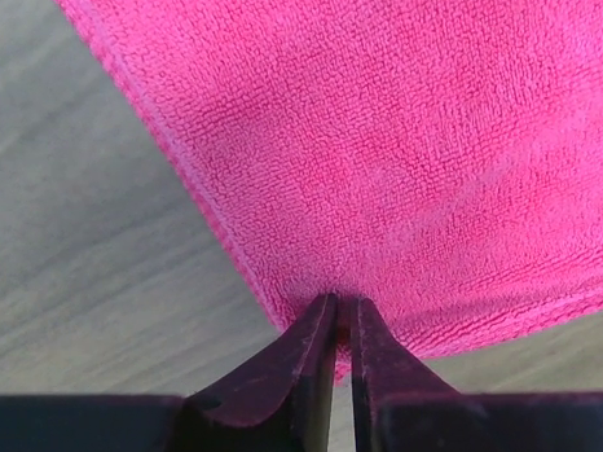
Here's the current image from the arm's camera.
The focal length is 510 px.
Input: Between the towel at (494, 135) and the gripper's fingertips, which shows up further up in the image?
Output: The towel at (494, 135) is further up in the image.
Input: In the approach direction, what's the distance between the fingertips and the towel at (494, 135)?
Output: About 17 mm, forward only.
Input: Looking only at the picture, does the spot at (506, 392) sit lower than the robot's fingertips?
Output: Yes.
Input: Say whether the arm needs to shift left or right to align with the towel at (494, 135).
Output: Easy: right.
